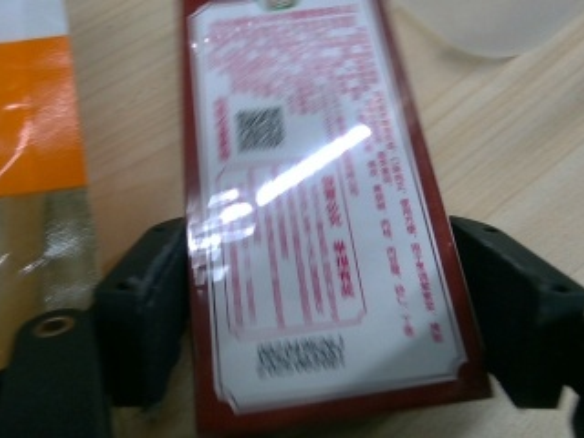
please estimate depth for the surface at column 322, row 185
0.086m
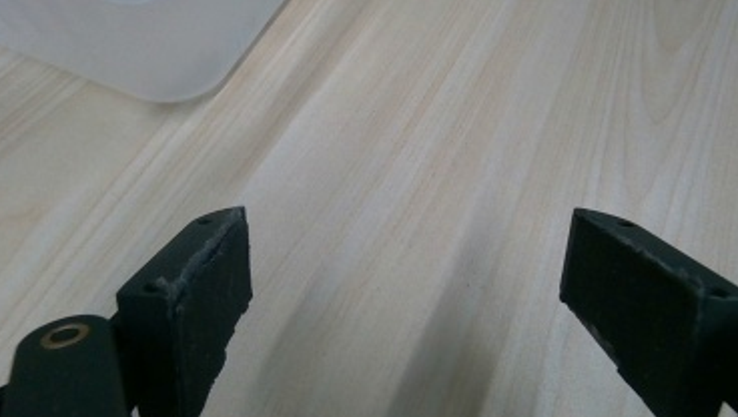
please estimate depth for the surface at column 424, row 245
0.137m
